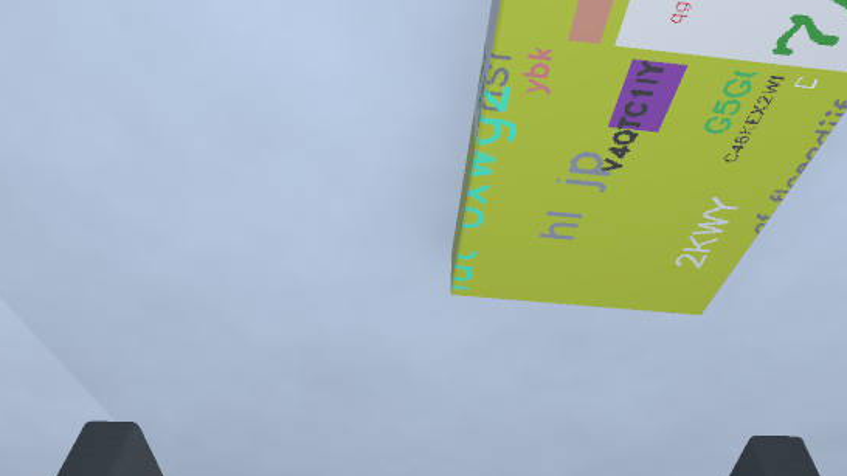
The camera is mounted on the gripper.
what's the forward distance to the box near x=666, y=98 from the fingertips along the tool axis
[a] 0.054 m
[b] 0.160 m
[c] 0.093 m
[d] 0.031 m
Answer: [c] 0.093 m
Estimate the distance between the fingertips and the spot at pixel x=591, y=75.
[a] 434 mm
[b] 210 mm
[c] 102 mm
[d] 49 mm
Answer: [c] 102 mm
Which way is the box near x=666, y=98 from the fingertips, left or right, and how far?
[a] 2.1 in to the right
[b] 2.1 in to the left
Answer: [a] 2.1 in to the right
